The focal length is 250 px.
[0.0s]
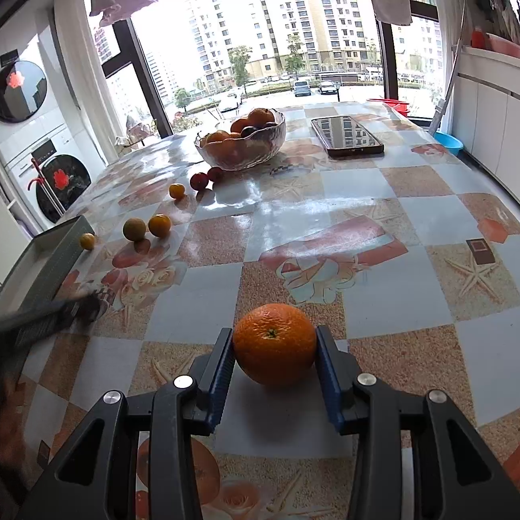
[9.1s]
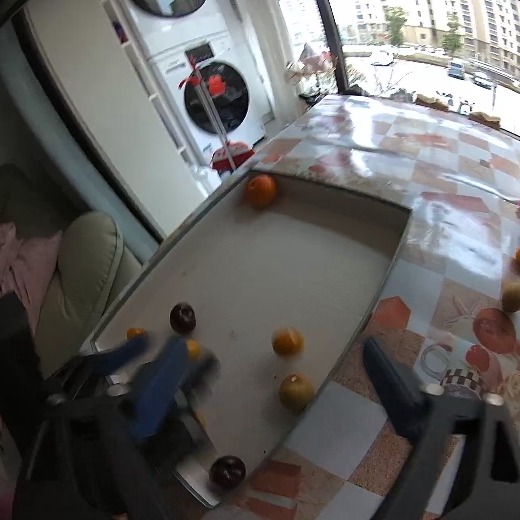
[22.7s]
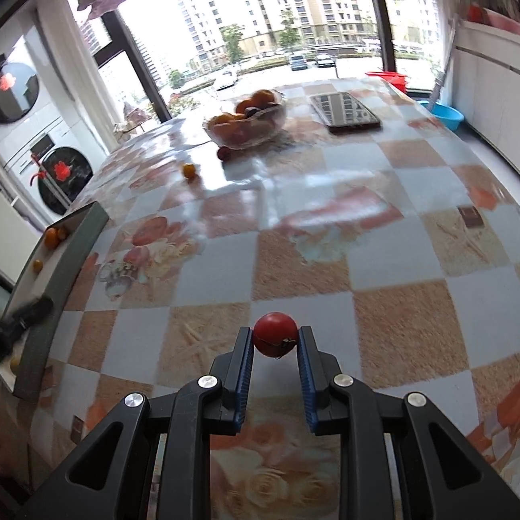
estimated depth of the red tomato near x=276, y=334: 11.3 centimetres
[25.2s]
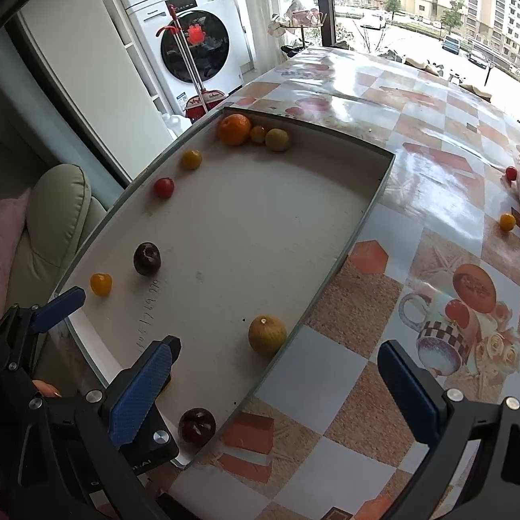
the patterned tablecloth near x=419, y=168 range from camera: 21.3 centimetres
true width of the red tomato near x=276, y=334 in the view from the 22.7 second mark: 2.3 centimetres
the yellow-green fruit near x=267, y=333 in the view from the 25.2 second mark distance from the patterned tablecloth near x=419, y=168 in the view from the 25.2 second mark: 23.1 centimetres
